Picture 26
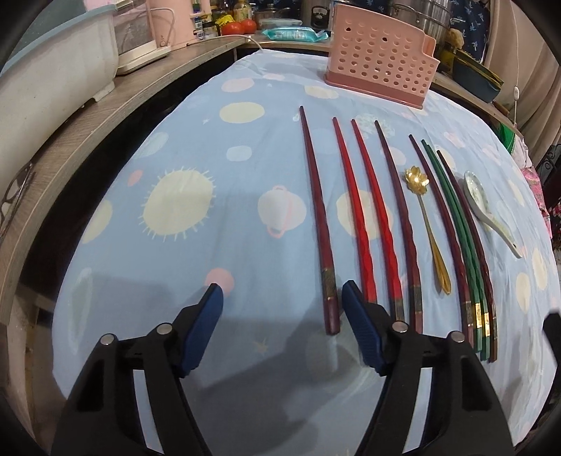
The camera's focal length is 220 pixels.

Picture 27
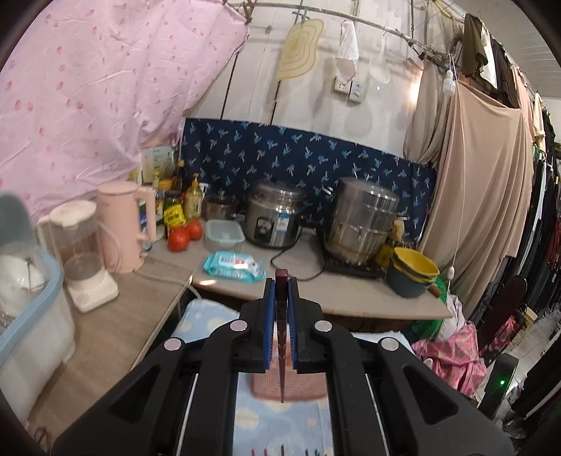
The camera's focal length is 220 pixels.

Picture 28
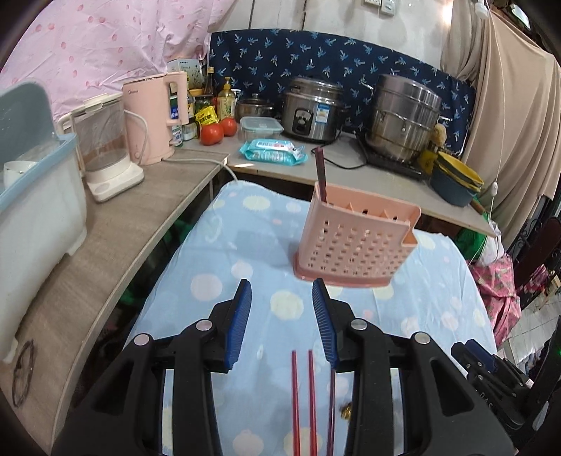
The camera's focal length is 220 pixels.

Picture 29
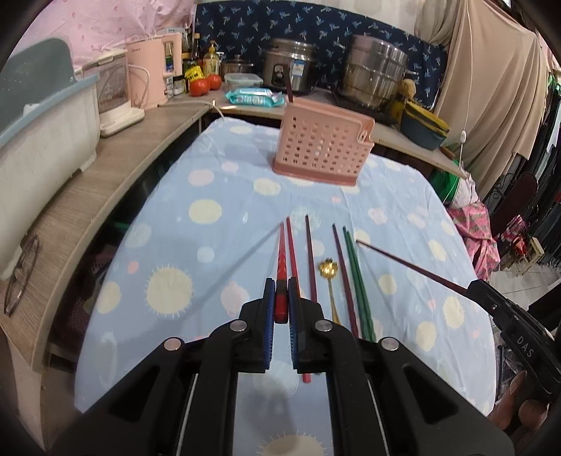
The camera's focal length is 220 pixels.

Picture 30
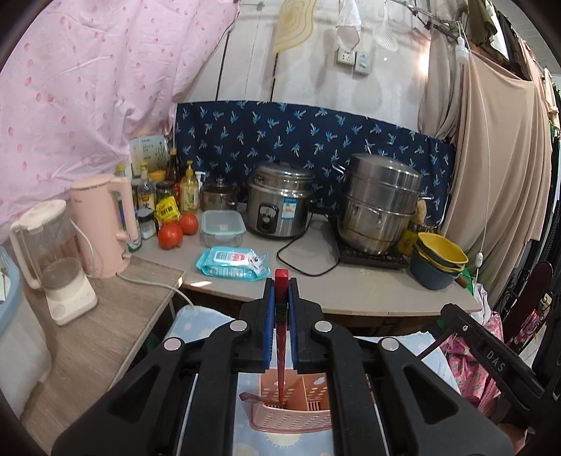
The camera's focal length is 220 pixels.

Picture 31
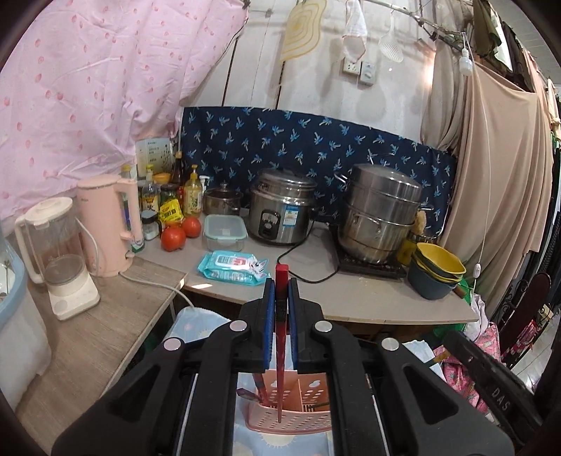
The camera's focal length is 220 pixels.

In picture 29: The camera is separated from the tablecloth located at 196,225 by 30.1 centimeters.
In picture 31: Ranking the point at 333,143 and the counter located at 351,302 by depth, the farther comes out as the point at 333,143.
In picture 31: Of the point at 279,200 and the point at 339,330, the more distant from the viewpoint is the point at 279,200.
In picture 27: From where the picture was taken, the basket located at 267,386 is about 31.6 centimeters away.
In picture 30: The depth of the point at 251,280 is 57.1 centimeters.
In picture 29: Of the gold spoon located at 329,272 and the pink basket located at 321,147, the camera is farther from the pink basket.
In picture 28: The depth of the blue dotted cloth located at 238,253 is 35.9 centimeters.
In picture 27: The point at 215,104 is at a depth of 104.5 centimeters.
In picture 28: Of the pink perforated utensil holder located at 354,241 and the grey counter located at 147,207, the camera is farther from the grey counter.
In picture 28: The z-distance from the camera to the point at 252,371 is 22.2 centimeters.
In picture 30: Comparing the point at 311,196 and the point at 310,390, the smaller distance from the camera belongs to the point at 310,390.
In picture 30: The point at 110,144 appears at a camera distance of 54.4 centimeters.
